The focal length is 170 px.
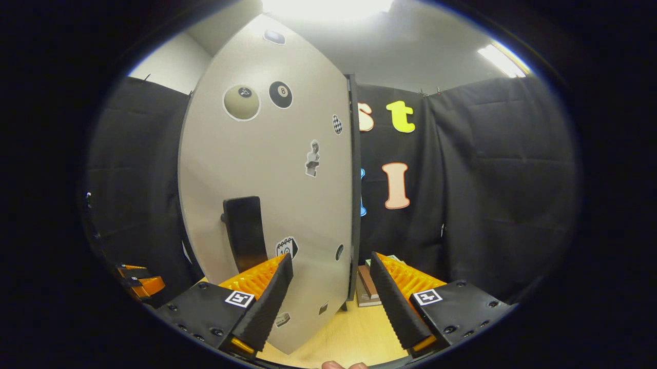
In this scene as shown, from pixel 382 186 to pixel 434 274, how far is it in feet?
2.393

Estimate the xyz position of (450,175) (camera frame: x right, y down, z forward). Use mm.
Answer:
(708, -89, 761)

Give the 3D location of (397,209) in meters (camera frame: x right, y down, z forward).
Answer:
(0.399, 0.143, 0.896)

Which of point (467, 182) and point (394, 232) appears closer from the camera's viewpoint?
point (467, 182)

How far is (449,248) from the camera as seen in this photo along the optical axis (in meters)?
0.660

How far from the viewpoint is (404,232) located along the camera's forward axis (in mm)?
895

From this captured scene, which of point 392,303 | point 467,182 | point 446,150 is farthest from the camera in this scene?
point 446,150

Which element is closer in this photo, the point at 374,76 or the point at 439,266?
the point at 439,266

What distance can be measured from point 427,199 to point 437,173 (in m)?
0.195

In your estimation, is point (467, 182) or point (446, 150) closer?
point (467, 182)

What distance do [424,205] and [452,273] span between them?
1.698 feet

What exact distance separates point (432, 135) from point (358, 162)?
883mm

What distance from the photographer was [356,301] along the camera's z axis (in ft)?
1.695

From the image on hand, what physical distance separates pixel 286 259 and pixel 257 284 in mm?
52

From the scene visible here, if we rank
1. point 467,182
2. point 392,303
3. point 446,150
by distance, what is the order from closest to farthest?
point 392,303 → point 467,182 → point 446,150

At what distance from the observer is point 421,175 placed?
90.5cm

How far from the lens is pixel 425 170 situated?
35.14 inches

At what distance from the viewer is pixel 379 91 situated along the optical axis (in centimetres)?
94.1

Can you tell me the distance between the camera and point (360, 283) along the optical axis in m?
0.601

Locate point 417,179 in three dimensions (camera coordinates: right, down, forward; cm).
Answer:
(54.7, -6.2, 91.2)

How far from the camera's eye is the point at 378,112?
925mm

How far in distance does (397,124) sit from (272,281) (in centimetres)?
111.2

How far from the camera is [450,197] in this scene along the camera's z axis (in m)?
0.737
